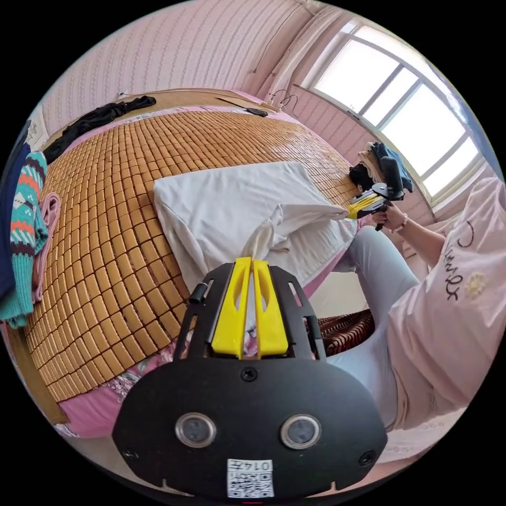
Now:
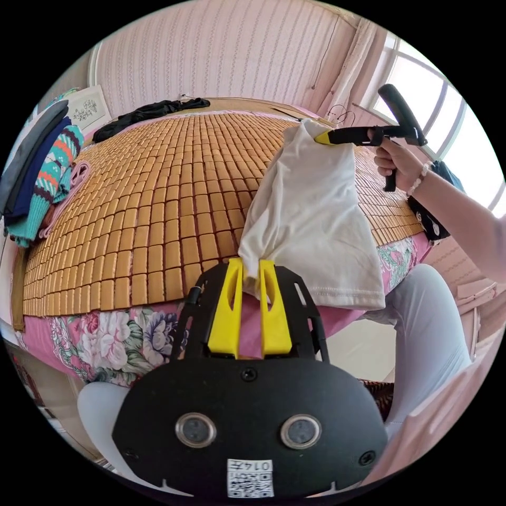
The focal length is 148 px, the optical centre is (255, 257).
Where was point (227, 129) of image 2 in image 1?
[193, 133]
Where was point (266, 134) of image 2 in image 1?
[230, 135]
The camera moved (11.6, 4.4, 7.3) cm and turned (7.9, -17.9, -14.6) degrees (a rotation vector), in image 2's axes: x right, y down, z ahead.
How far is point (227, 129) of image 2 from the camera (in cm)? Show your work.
Same point in image 1: (193, 133)
Lens distortion: too large to triangulate
Depth by eye ≈ 37.5 cm
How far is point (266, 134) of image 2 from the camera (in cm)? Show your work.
Same point in image 1: (230, 135)
Lens distortion: too large to triangulate
Depth by eye ≈ 39.1 cm
